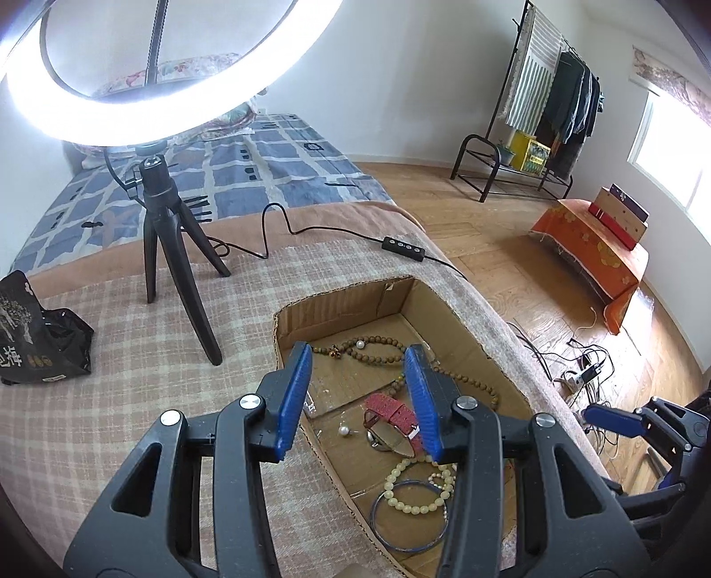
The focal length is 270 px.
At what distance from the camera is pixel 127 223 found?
0.39 m

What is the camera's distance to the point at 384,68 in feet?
4.05

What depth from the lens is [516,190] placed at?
2015mm

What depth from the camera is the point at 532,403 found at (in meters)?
0.26

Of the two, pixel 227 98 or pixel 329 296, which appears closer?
pixel 227 98

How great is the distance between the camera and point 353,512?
12.5cm

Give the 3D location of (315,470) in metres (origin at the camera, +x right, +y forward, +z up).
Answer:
(-0.034, 0.190, -0.161)

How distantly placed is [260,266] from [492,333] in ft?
1.07

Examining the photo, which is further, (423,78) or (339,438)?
(423,78)

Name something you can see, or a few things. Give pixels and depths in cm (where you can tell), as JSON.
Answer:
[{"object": "black tripod", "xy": [178, 249], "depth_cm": 20.0}, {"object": "black bag", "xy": [36, 343]}, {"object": "red watch", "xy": [393, 411], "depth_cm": 18.5}, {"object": "pearl earring", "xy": [343, 430], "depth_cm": 21.7}, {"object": "blue bangle", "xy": [409, 520]}, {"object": "cream bead bracelet", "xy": [413, 489]}]

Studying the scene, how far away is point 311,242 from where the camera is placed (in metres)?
0.41

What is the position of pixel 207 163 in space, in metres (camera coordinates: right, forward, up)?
(-0.410, 0.627, 0.322)

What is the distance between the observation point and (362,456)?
0.20m

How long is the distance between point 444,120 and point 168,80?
1.97 metres

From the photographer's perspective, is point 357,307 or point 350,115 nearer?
point 357,307

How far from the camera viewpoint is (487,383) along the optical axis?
0.23 m

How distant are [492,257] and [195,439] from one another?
49.22 inches

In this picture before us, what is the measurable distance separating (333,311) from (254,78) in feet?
0.72
